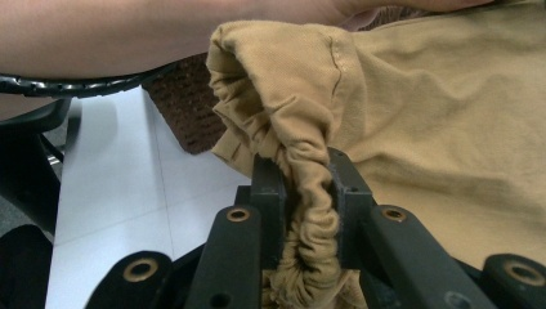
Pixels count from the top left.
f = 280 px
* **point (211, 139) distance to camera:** 0.293 meters
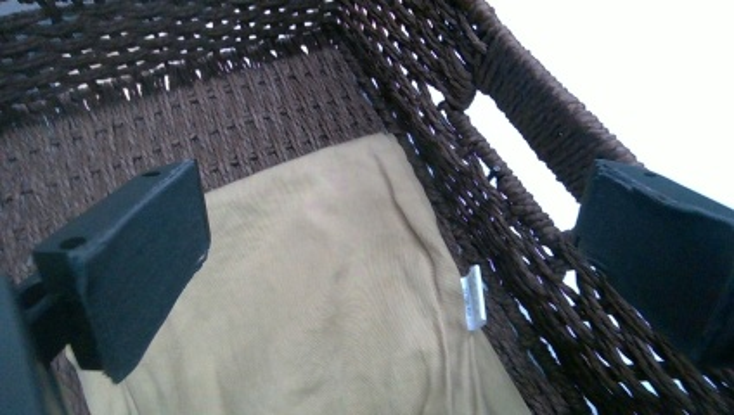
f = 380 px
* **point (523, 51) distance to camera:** 0.152 meters
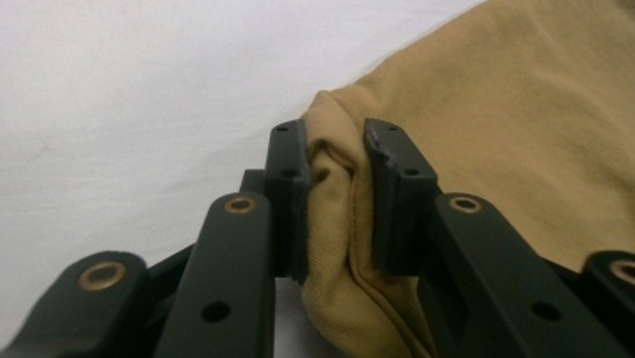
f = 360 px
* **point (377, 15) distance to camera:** 0.148 meters
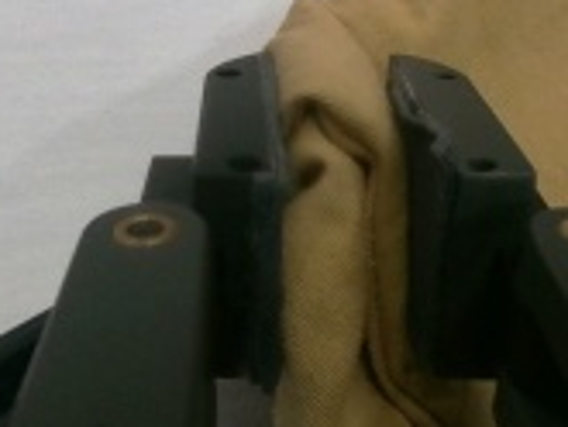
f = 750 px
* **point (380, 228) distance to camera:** 0.092 meters
